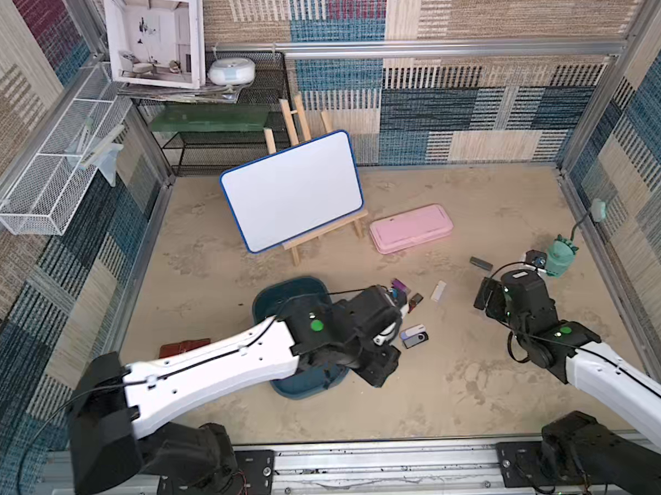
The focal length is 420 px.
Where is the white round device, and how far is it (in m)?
(228, 70), 0.888 m
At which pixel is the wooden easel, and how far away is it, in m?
(293, 110), 0.872 m
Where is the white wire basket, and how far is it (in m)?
(43, 199), 0.715 m
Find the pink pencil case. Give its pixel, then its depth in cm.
(414, 227), 107.0 cm
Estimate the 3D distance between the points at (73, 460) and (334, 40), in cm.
86.6
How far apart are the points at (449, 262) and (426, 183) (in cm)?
27.0
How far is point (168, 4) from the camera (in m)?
0.793
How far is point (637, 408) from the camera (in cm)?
49.7
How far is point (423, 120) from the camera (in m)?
1.154
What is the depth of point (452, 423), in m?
0.805
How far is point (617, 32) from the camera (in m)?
0.956
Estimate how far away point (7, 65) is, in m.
0.700
